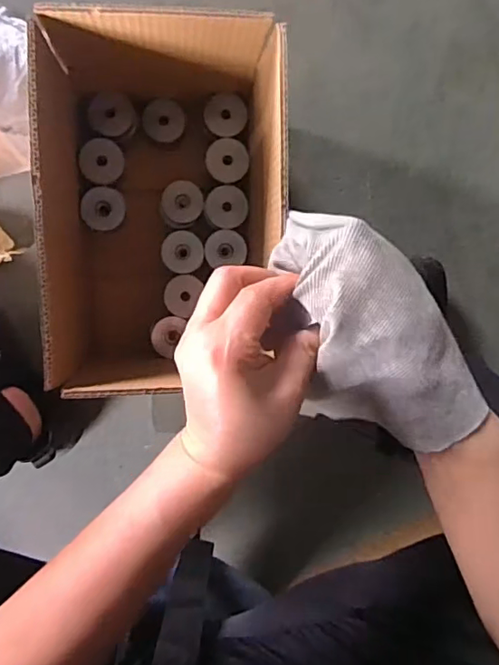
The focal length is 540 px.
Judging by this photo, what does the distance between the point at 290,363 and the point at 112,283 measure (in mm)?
470

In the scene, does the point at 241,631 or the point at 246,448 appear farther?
the point at 241,631

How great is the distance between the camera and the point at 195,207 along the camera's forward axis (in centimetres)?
63.5

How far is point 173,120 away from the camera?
61.6 centimetres

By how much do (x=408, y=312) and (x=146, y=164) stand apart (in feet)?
1.62

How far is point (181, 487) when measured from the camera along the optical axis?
28.1 centimetres

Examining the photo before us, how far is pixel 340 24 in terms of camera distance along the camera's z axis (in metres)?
0.69

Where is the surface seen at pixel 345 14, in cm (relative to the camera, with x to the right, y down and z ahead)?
(12.2, -40.7, 69.5)

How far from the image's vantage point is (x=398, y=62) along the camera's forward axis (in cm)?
70.2

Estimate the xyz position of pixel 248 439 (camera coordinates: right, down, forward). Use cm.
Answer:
(-0.1, 5.6, 27.8)

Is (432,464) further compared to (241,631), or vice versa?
(241,631)

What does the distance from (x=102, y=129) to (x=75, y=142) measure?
0.04 meters

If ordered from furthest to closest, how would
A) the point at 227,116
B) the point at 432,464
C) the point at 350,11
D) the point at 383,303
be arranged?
the point at 350,11 > the point at 227,116 > the point at 432,464 > the point at 383,303

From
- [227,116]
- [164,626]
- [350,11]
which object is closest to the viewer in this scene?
[164,626]

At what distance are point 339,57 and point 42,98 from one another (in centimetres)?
41.5

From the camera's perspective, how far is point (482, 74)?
0.72 m

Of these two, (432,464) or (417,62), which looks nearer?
(432,464)

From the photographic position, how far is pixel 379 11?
69.9cm

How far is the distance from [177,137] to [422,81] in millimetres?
334

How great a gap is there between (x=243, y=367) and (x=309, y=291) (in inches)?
2.12

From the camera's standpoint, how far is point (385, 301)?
265 mm

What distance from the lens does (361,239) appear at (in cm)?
27.2

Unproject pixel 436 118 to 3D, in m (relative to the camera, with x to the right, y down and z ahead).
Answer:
(0.245, -0.282, 0.717)
